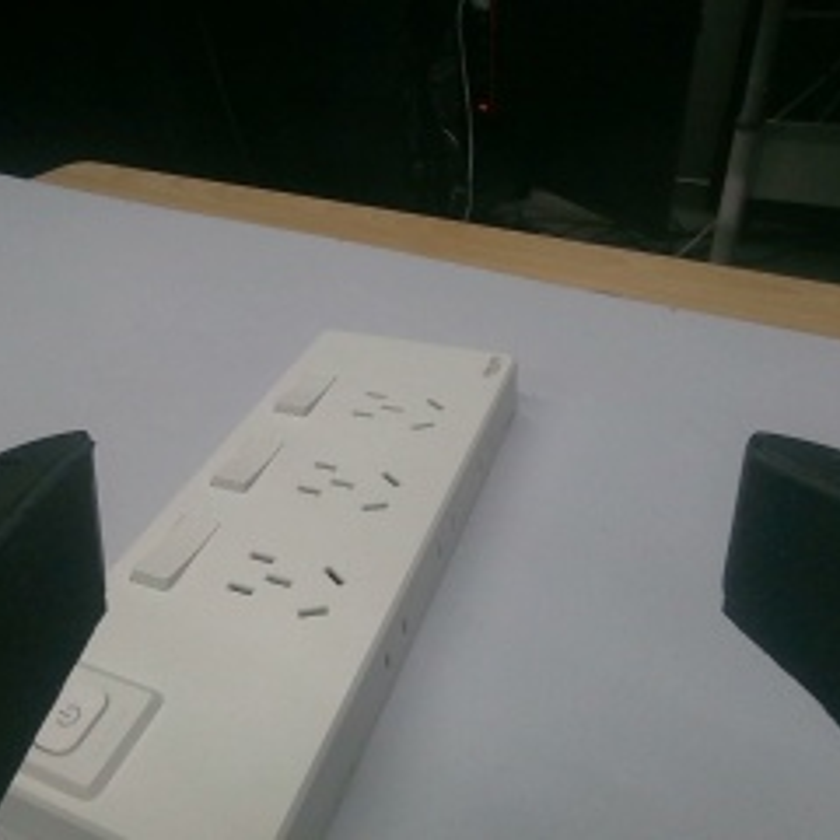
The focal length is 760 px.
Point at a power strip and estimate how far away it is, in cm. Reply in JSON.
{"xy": [323, 526], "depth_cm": 23.4}
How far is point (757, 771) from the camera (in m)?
0.18
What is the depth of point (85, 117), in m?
1.24
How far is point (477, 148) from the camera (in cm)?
214.7
